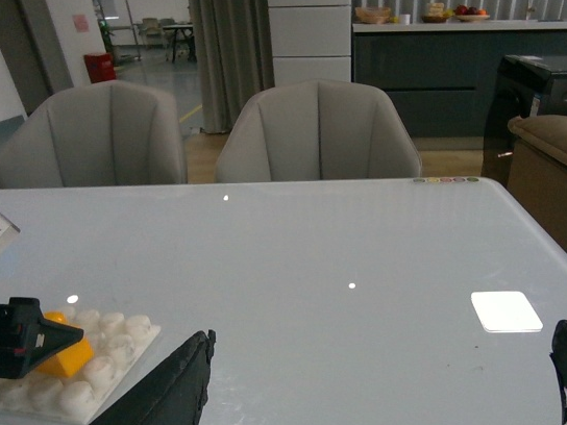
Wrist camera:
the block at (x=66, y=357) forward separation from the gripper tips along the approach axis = 20 cm
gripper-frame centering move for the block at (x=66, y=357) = left by 25 cm, then down by 21 cm
